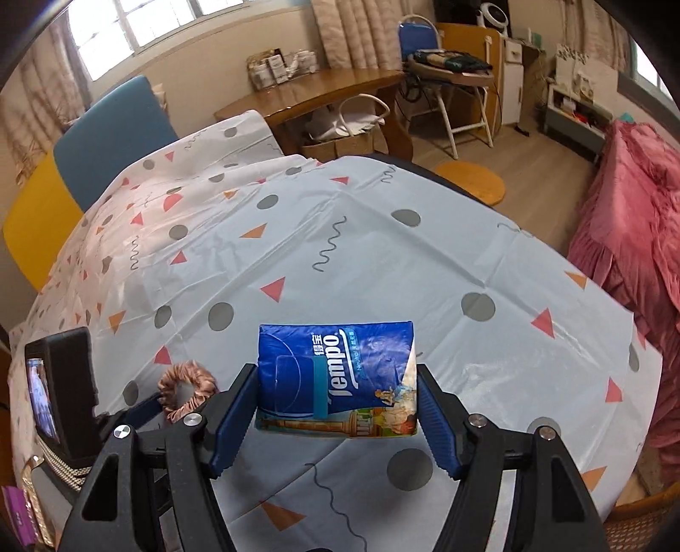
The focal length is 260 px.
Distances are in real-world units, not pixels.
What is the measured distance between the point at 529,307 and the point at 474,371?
8.0 cm

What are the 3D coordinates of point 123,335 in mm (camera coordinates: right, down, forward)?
(-270, 50, 250)

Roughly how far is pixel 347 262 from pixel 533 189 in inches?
51.98

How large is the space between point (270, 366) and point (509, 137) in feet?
6.544

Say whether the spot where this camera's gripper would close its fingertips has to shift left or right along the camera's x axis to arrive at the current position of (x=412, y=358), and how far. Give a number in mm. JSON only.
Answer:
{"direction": "right", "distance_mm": 32}

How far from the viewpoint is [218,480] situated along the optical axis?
6.23 inches

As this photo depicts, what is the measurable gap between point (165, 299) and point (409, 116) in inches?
61.28

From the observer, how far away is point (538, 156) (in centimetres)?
108.4

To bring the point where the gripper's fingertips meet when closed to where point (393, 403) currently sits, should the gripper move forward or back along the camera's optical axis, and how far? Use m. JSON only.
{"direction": "back", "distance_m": 0.030}

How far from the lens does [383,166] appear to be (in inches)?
12.56

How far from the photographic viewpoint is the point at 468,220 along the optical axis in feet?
0.792

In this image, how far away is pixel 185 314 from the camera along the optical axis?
0.838 ft

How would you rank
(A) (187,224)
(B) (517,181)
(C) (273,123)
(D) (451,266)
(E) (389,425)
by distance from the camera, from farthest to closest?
(B) (517,181), (C) (273,123), (A) (187,224), (D) (451,266), (E) (389,425)

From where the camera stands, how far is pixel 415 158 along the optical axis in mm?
1166

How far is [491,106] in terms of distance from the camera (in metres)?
1.053

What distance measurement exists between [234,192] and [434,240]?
1.018 ft

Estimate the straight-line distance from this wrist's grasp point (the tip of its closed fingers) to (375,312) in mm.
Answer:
91

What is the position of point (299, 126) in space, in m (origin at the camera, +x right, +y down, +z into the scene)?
(-0.111, -0.546, 0.707)

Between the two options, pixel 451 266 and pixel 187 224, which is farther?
pixel 187 224

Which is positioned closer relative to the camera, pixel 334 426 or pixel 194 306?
pixel 334 426

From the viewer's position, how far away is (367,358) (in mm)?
106

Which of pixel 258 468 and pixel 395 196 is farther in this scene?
pixel 395 196

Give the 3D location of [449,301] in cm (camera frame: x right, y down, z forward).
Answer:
(9.4, 0.4, 20.0)

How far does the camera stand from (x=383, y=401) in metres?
0.100

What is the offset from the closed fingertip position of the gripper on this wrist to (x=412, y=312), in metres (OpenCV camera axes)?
(0.062, -0.023, 0.073)

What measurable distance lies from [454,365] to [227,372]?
0.187 m

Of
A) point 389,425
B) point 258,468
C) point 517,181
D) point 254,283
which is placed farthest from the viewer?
point 517,181
